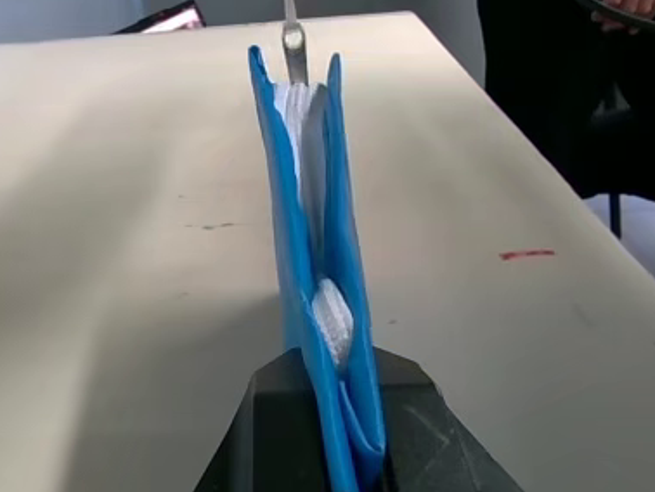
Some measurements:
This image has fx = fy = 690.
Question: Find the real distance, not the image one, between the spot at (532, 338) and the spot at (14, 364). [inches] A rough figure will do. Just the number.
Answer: 7

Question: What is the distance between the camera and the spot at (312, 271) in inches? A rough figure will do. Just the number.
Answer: 4

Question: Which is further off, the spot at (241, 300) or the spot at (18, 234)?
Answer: spot at (18, 234)

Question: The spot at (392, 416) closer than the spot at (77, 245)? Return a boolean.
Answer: true

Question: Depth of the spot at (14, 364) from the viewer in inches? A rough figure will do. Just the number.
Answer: 9

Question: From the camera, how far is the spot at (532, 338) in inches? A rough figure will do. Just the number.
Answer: 9

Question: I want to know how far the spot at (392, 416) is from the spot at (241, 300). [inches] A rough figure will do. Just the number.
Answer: 7

